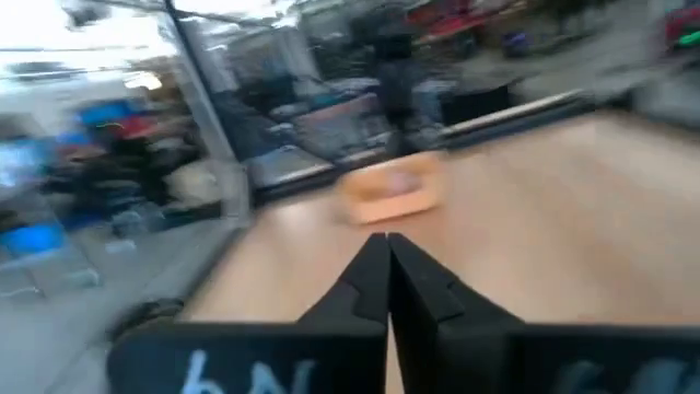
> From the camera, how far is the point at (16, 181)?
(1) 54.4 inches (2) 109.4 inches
(2) 109.4 inches
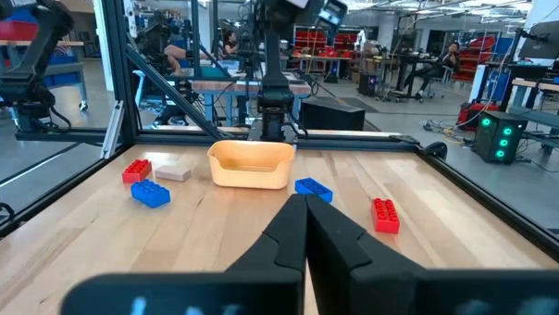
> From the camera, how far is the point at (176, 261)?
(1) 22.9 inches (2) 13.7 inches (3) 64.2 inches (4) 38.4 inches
(2) 13.7 inches
